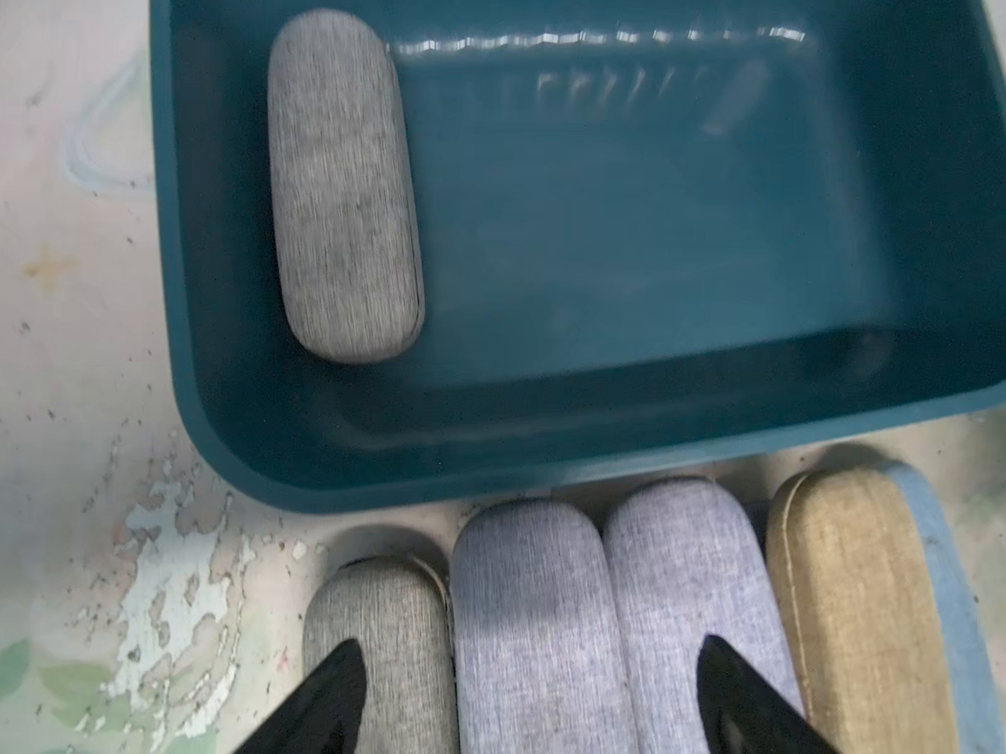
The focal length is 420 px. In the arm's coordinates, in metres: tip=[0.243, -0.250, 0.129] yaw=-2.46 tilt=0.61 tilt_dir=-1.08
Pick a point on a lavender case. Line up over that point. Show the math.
Lavender case: at (528, 568)
Going straight down, the gripper lands at: (511, 569)
Gap right in the image ~ 0.006 m
Gap up in the image ~ 0.000 m
Image right, in the arm's axes = (cos(yaw), sin(yaw)) = (cos(-2.46), sin(-2.46)) = (-0.777, -0.630)
Image up, in the arm's axes = (-sin(yaw), cos(yaw)) = (0.630, -0.777)
Move = gap right * image right + gap up * image up = 0.006 * (-0.777, -0.630) + 0.000 * (0.630, -0.777) = (-0.005, -0.004) m
Goal = tip + move = (0.243, -0.250) + (-0.005, -0.004) = (0.238, -0.254) m
Distance to move = sqrt((-0.005)**2 + (-0.004)**2) = 0.006 m
Lined up to begin with (within 0.02 m)? 0.006 < 0.02, so yes
